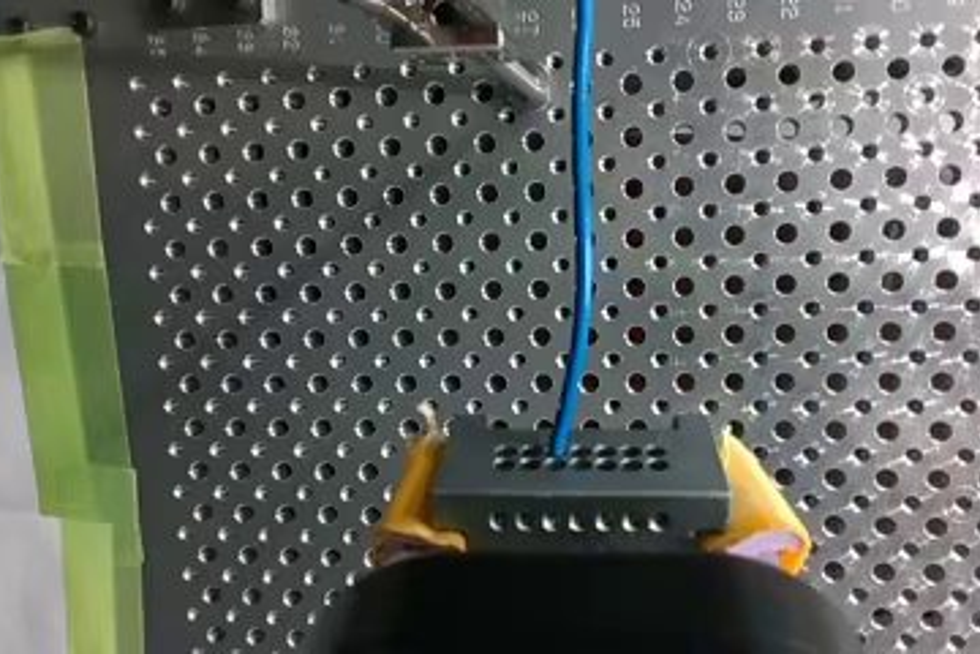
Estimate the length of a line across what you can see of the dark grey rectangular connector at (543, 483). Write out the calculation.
Real size ≈ 4.0 cm
Opposite edges: (436, 483), (725, 483)
Size in the image = 725 − 436 = 289 px
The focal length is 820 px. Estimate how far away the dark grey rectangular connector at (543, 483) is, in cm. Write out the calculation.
Distance = focal length × real size / size in the image = 820 × 4.0 / 289 = 11.3 cm
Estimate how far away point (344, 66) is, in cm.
33.7
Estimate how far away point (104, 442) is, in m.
0.38
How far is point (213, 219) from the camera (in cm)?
35.5
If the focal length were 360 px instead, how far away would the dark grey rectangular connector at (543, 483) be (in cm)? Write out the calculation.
Distance = focal length × real size / size in the image = 360 × 4.0 / 289 = 5.0 cm
